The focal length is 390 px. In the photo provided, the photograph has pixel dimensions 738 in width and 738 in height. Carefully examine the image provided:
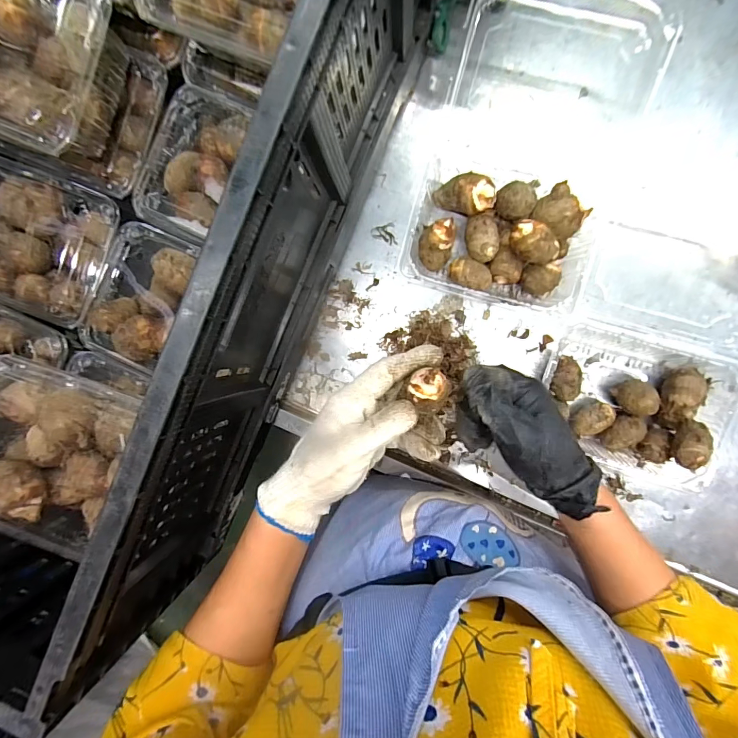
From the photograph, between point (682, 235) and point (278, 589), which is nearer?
point (278, 589)

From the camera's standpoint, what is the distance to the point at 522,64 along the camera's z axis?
39.9cm

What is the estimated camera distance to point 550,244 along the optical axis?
14.14 inches

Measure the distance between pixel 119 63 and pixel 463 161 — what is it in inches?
12.81

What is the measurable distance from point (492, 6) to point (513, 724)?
1.658ft

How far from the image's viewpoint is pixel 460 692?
0.18 meters

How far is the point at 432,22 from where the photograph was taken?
0.38 meters

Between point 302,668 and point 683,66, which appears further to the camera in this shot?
point 683,66

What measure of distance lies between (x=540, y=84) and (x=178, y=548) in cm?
57.2

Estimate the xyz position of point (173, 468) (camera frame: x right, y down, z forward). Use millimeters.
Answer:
(-137, 70, 275)

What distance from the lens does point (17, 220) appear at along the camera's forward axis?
0.38 meters

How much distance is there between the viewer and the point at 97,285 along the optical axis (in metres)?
0.38

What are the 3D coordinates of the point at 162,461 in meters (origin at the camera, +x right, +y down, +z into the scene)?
(-0.117, 0.052, 0.222)

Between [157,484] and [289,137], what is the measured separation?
0.21 m

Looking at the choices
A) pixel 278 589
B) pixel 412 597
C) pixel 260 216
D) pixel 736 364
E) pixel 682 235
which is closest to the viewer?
pixel 260 216

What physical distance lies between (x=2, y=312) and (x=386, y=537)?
1.402 feet

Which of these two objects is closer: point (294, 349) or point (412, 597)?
point (412, 597)

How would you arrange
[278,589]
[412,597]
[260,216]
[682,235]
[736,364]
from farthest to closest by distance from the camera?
[682,235], [736,364], [278,589], [412,597], [260,216]

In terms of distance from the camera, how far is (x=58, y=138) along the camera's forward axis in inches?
12.03

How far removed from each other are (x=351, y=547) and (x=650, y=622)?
0.22 metres

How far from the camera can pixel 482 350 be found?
1.412 ft

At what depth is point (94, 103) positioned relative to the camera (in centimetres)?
33.2

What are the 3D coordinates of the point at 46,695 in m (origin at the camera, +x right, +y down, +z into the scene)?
(-0.182, 0.184, 0.220)
